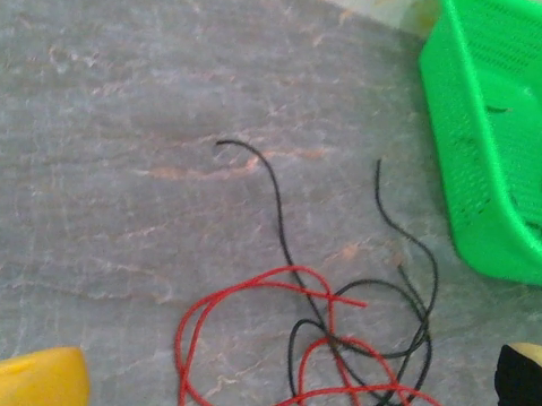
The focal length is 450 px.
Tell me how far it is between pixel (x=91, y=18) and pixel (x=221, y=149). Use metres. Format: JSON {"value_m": 0.173}
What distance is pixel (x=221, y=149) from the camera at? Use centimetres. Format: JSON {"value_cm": 38.7}
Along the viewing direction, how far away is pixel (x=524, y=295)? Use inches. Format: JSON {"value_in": 16.8}
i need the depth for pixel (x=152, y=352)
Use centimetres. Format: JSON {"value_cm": 29.0}
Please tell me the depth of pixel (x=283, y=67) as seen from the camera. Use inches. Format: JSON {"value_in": 18.3}
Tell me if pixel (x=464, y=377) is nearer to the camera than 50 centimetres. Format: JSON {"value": true}
